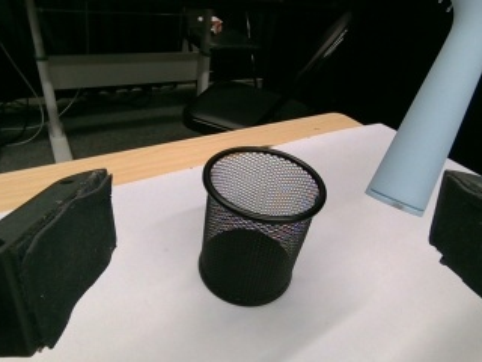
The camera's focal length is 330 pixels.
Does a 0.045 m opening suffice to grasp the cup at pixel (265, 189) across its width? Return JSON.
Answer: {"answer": false}
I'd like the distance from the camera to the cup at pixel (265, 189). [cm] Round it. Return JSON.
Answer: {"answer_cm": 29}
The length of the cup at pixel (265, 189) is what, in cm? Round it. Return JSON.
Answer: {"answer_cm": 13}
